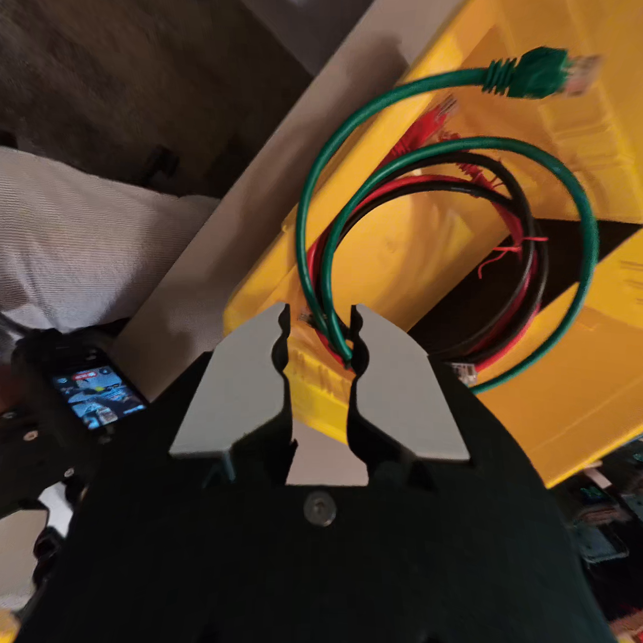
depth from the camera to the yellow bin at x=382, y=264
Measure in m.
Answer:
0.219 m
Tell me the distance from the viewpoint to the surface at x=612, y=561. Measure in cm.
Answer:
132.0 cm
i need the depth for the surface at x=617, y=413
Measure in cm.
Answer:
22.0 cm
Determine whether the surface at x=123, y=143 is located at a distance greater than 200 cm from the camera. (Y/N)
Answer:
N
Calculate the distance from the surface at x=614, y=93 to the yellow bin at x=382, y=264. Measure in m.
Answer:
0.138 m
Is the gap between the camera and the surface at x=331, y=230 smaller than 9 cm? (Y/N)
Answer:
N
